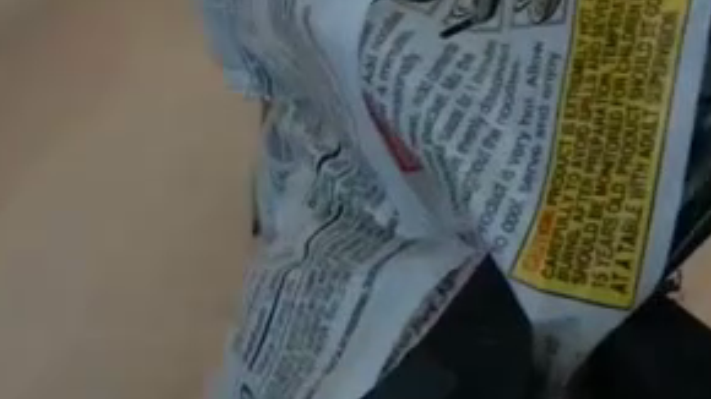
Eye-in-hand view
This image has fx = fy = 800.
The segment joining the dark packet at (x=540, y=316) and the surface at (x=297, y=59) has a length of five centimetres.
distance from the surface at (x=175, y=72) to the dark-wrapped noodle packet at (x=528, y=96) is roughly twenty-two centimetres
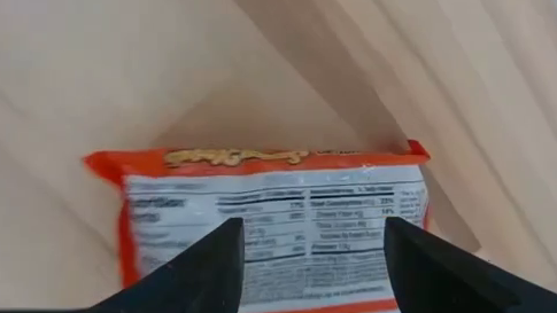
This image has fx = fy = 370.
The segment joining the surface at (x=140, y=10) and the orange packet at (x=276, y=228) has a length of ten centimetres.
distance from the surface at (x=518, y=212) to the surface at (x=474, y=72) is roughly eight centimetres
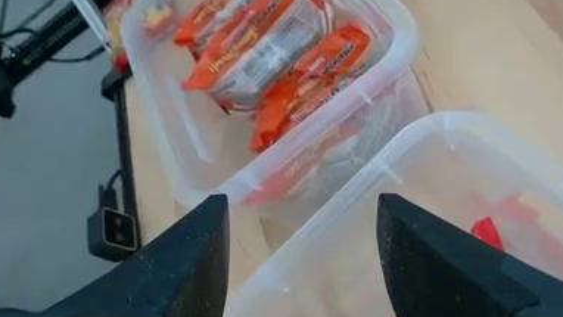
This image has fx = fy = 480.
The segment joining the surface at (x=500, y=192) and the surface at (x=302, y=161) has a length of fifteen centimetres.
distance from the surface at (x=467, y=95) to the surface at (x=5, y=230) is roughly two hundred thirty-two centimetres
